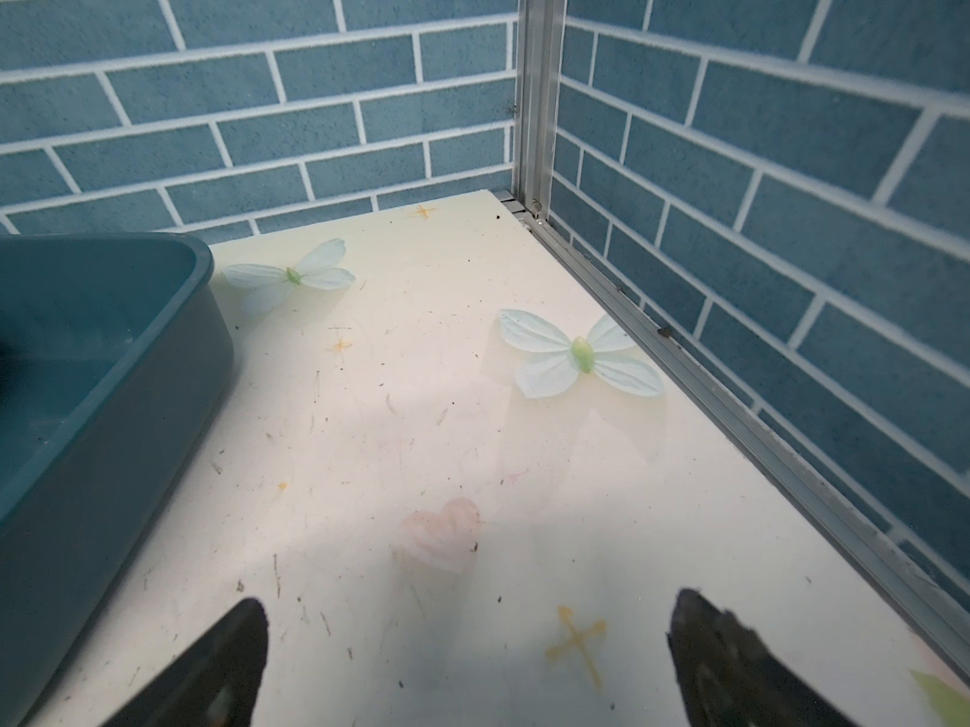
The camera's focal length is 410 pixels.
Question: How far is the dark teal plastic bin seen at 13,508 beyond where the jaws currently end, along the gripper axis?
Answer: 1.3 in

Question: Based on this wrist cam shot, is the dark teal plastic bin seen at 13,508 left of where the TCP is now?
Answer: yes

